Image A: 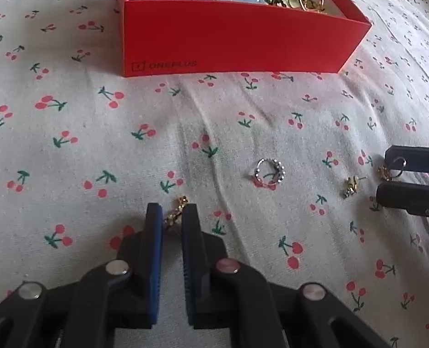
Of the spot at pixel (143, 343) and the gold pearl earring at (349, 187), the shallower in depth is the spot at pixel (143, 343).
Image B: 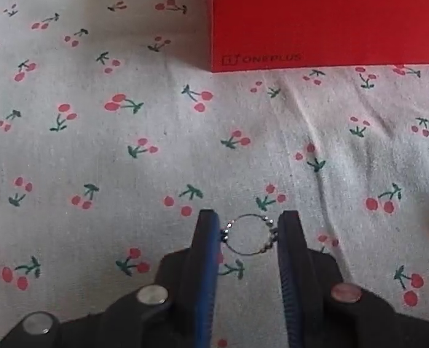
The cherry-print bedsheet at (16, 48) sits 0.193 m from the camera.
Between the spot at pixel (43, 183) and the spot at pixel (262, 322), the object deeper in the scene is the spot at pixel (43, 183).
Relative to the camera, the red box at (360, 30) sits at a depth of 0.167 m.
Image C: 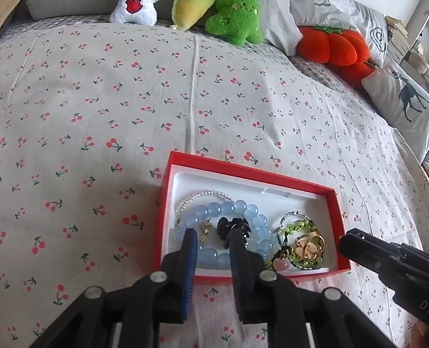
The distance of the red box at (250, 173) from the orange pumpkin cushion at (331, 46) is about 0.725 m.
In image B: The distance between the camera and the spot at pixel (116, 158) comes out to 0.158 m.
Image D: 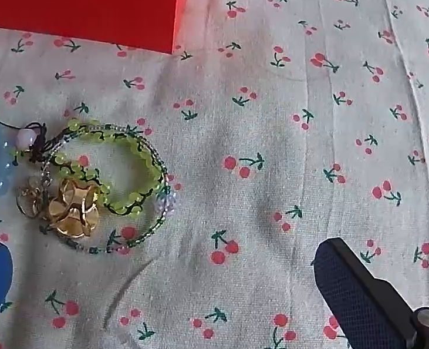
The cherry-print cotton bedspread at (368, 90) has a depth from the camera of 0.203 m.
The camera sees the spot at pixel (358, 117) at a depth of 0.194 m.
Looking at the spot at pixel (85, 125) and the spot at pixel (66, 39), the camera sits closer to the spot at pixel (85, 125).
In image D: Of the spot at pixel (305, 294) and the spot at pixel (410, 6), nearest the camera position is the spot at pixel (305, 294).
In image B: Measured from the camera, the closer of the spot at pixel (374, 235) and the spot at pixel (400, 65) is the spot at pixel (374, 235).
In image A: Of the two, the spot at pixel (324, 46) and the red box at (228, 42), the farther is the spot at pixel (324, 46).
